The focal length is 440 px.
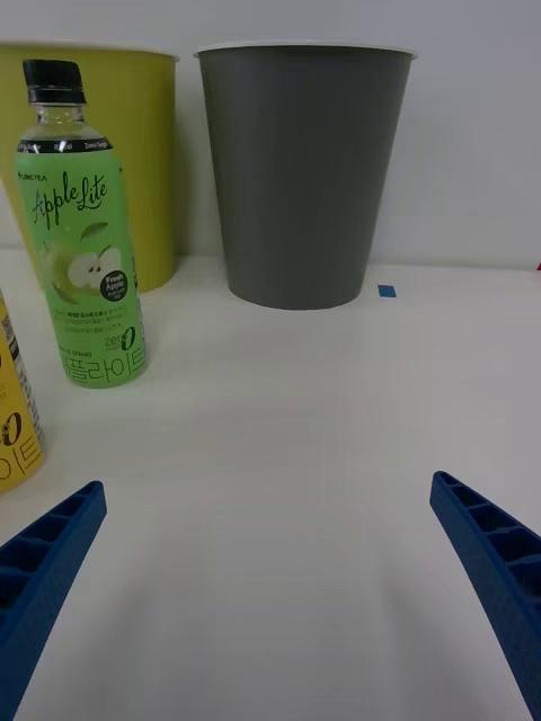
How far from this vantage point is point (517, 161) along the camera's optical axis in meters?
0.525

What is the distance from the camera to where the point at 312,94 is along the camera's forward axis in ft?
1.139

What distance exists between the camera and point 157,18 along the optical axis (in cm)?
47.9

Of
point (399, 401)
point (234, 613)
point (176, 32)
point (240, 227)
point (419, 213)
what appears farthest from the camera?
point (419, 213)

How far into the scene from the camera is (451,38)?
467 millimetres

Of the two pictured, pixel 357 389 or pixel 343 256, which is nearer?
pixel 357 389

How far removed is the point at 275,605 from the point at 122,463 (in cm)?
12.4

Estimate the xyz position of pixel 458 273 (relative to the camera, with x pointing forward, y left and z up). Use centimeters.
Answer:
(57.7, -24.8, 11.6)

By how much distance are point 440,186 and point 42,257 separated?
1.553ft

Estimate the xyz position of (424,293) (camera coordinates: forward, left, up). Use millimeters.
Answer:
(510, -180, 79)

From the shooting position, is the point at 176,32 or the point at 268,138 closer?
the point at 268,138

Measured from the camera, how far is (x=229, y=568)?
0.204m

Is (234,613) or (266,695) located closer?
(266,695)

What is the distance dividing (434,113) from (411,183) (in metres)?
0.078

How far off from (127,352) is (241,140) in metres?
0.212

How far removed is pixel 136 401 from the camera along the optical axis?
31.6cm

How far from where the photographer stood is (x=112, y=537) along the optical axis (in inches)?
8.53

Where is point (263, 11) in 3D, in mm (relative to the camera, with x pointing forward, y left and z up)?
(467, 6, 374)

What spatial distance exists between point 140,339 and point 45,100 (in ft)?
0.528

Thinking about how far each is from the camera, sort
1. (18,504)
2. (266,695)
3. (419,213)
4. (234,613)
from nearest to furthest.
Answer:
(266,695) < (234,613) < (18,504) < (419,213)

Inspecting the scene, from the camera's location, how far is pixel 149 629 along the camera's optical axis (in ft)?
0.588

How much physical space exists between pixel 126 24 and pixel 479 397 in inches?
20.90

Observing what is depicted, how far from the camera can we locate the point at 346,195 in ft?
1.328
